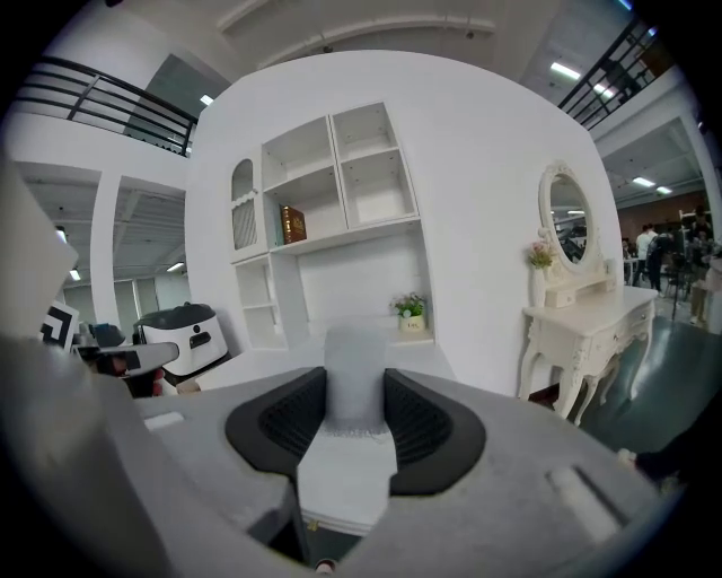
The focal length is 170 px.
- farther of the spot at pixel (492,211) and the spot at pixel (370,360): the spot at pixel (492,211)
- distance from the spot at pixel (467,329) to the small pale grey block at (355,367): 940 mm
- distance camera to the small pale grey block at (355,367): 107 mm
